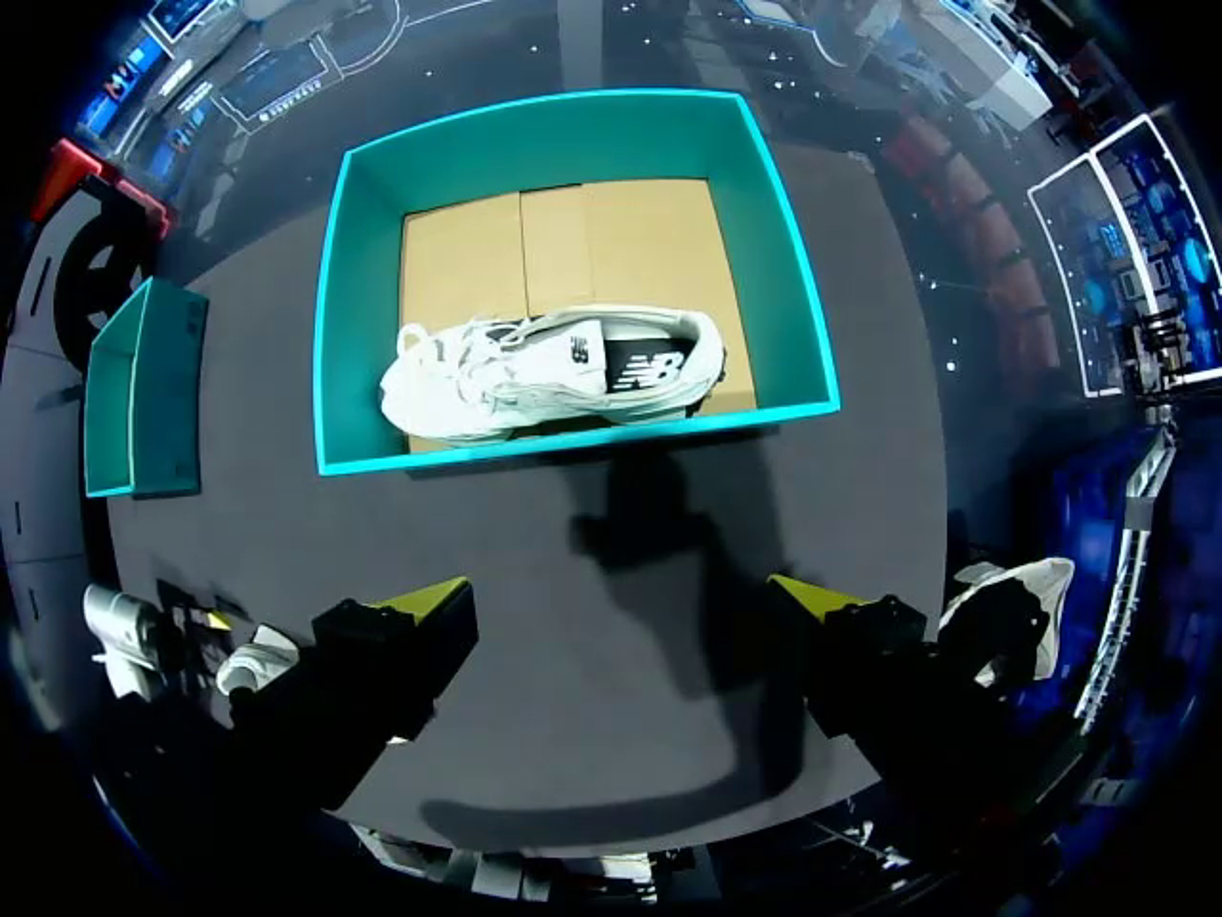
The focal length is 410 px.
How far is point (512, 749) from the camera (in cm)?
36.2
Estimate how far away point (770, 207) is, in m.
0.27
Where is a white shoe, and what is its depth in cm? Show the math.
Location: (552, 375)
Opposite edges: (545, 315), (558, 422)
Apparent size = sqrt((558 - 545)^2 + (422 - 315)^2) = 108 px
Physical size: about 7.8 cm
Distance = focal length * physical size / apparent size = 410 * 7.8 / 108 = 29.6 cm
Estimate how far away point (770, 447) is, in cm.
38.7
